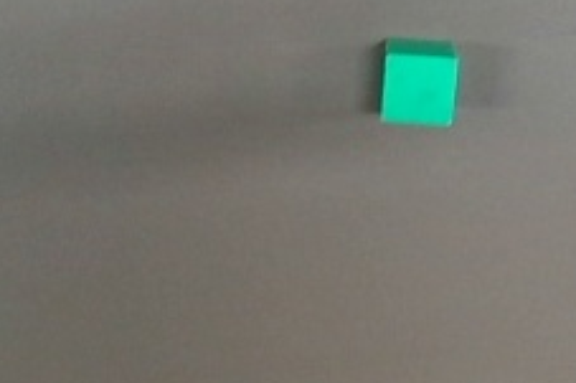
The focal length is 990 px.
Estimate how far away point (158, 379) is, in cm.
57.9
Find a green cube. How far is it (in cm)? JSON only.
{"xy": [422, 67], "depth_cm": 48.5}
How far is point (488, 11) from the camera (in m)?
0.509
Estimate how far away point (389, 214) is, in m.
0.545
